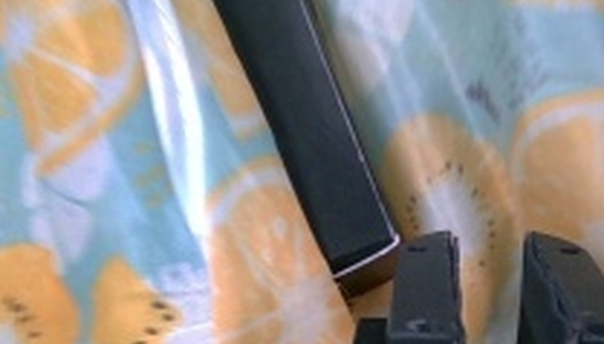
Looking at this photo, what's the depth of the dark bar at (284, 65) in centimeters? Just the number.
11.9
What distance is there between the point at (88, 270) and the dark bar at (284, 65) in centimeters? Just the number.
5.3
What's the range from the camera to the point at (486, 105) in centimeters? Just the number.
11.5
So how far away from us is the point at (44, 226) in this picture in centimeters? Just the number.
12.9
what is distance of the point at (88, 270) to the camera
Measure in centimeters. Just the number.
12.5
Find the real distance, not the image one, between the point at (270, 143) and the point at (33, 21). Measure in centimeters. Just the number.
6.3
